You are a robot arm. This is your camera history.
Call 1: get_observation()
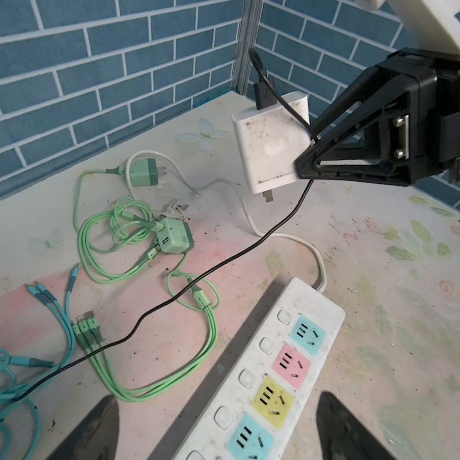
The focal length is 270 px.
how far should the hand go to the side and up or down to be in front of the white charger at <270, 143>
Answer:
Slide 1.7 in right and 2.6 in up.
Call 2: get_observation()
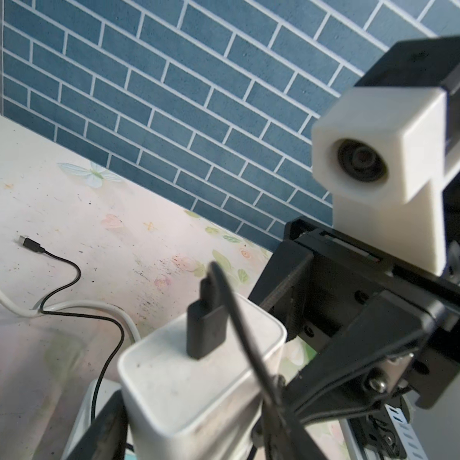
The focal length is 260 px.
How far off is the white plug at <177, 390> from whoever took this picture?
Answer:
The white plug at <177, 390> sits about 2.9 in away.
